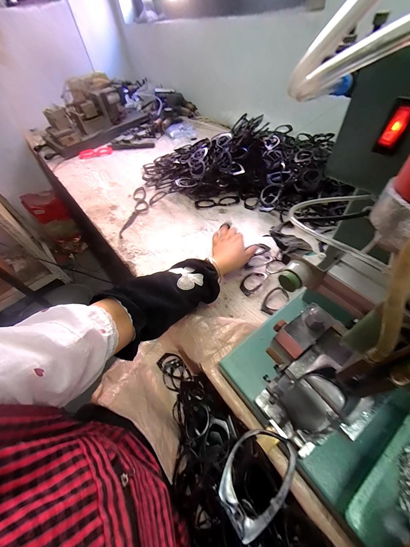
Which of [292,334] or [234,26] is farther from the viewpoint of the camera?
[234,26]

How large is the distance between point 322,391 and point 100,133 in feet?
4.24

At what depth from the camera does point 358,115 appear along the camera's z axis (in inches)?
6.42

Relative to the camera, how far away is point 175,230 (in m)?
0.67

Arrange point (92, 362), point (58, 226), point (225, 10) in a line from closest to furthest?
1. point (92, 362)
2. point (225, 10)
3. point (58, 226)

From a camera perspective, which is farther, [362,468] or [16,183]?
[16,183]

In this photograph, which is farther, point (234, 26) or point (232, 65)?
point (232, 65)

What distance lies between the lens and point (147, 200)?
0.77 metres

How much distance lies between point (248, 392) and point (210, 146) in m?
0.74

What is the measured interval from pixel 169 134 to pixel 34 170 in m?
0.85

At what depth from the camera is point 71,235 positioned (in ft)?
5.19

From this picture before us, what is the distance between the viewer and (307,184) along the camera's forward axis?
1.966 ft

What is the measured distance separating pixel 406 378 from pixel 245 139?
75.9 centimetres

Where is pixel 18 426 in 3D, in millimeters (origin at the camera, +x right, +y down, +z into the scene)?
(-168, 138, 194)

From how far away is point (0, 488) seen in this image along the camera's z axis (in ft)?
0.52

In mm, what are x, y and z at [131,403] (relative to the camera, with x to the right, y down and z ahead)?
(-129, 229, 379)

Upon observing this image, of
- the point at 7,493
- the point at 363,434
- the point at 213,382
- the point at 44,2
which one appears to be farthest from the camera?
the point at 44,2

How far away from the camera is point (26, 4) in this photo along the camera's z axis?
67.7 cm

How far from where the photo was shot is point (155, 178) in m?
0.83

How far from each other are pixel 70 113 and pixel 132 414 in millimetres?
1164

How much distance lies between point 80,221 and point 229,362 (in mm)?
1576

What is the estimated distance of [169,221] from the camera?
696mm

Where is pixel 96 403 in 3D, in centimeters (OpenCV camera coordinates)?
(-18.3, 21.8, 36.2)
